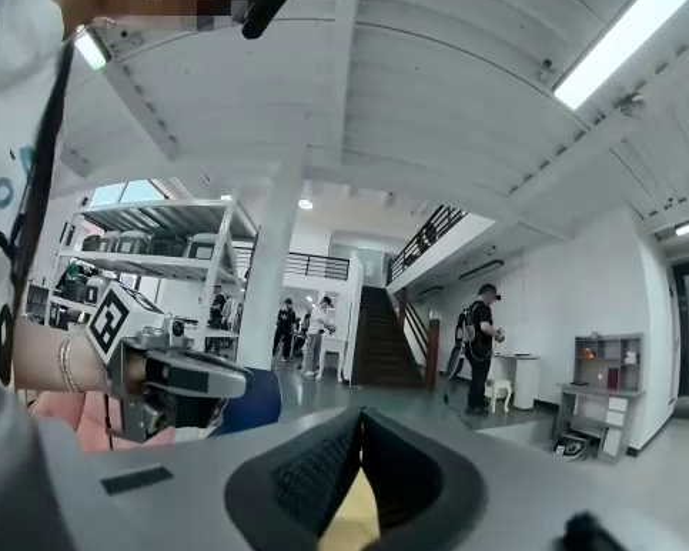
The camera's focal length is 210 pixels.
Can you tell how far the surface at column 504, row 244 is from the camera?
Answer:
Maybe 312.9 cm.
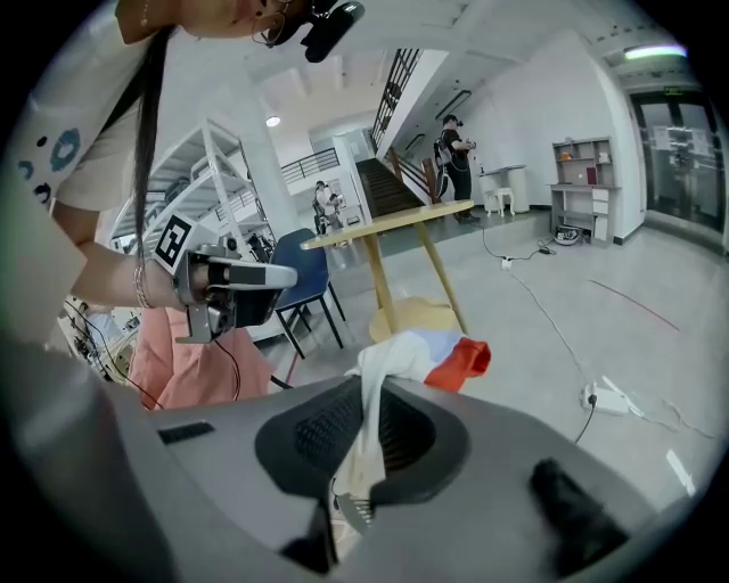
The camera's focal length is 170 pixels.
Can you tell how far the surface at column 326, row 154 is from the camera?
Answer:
Maybe 556.4 cm.
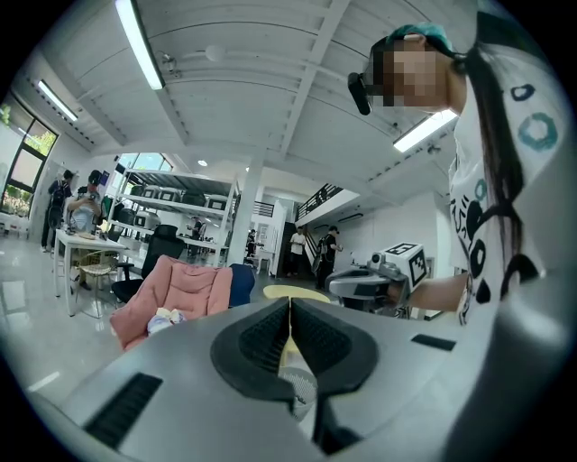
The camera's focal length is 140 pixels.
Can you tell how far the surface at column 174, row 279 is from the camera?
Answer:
Maybe 85.6 cm.
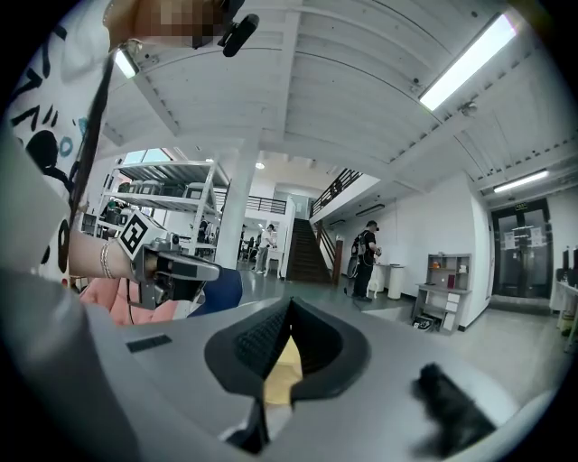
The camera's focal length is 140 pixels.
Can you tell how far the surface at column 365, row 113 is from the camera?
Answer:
Maybe 129.0 cm.
